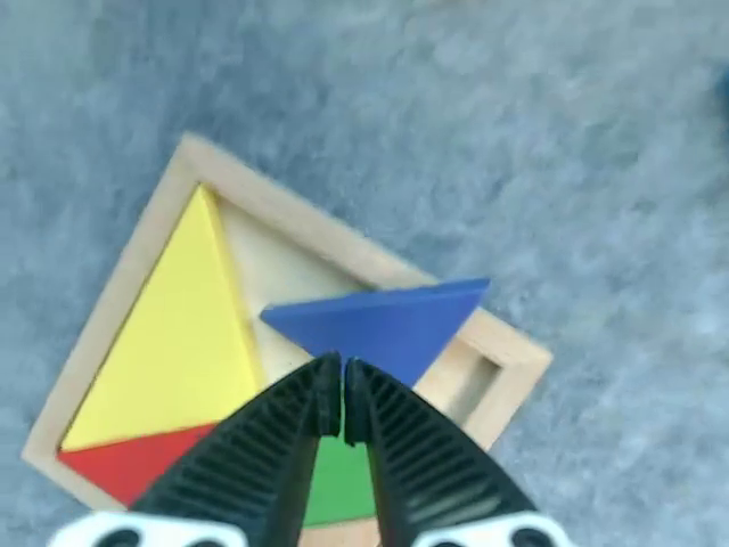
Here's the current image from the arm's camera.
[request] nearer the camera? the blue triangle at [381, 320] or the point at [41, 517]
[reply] blue triangle at [381, 320]
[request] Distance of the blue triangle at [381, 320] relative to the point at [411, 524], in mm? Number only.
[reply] 67
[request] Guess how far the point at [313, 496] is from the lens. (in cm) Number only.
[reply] 15.0
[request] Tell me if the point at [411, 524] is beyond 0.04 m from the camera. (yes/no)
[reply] yes
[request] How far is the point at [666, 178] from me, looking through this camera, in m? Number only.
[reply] 0.137
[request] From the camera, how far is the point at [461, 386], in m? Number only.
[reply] 0.148
